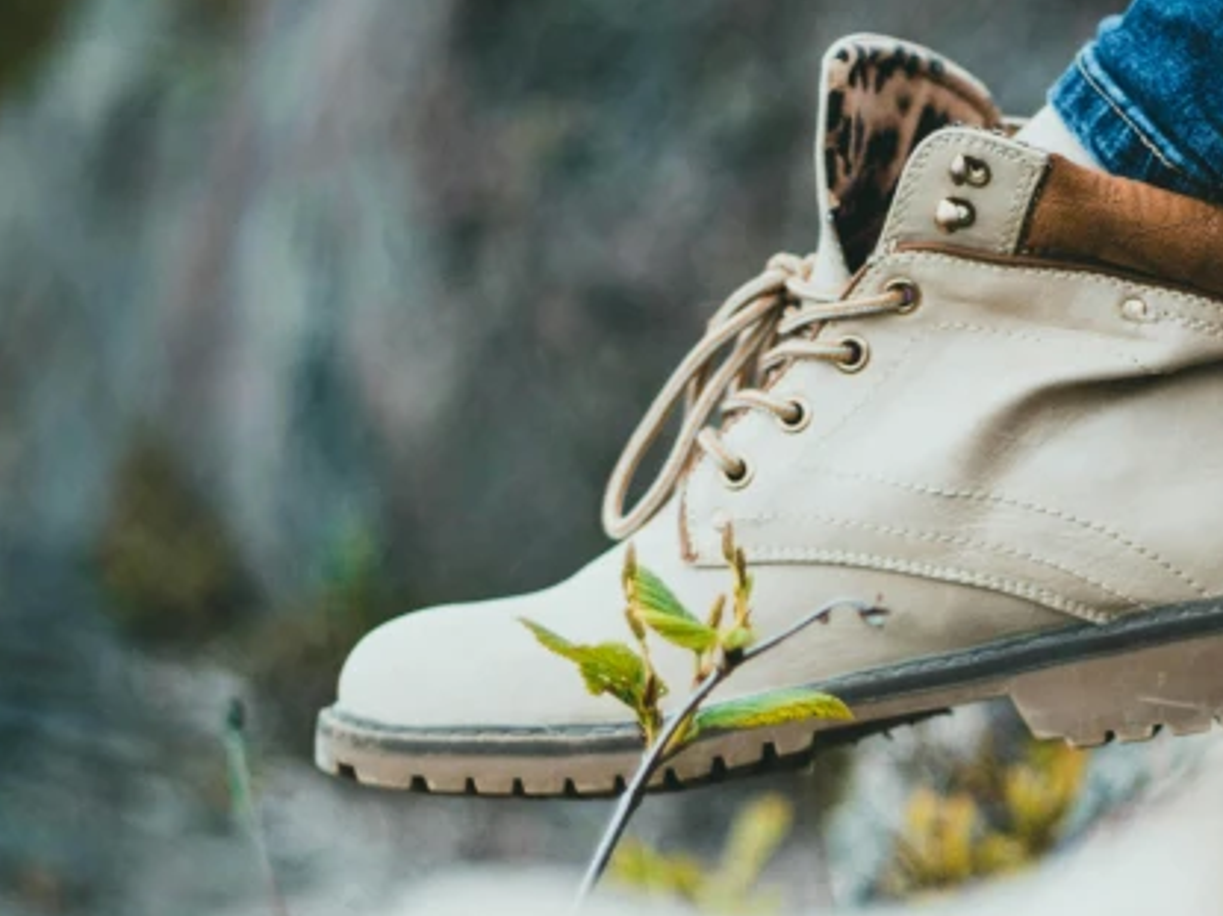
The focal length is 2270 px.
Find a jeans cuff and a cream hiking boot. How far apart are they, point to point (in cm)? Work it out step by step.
Jeans cuff: pixel (1112, 128), depth ≈ 57.5 cm
Cream hiking boot: pixel (938, 472), depth ≈ 60.4 cm
Difference in the image plane ≈ 9.4 cm
Depth difference = 60.4 - 57.5 = 2.9 cm
Straight-line distance = √(difference in the image plane² + depth difference²) = √(9.4² + 2.9²) = 9.8 cm
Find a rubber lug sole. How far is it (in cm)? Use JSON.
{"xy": [1024, 670], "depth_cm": 60.6}
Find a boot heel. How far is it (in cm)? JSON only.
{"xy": [1171, 684], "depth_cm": 59.4}
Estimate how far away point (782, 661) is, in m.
0.61
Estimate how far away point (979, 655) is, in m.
0.61
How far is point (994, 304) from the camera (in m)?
0.60
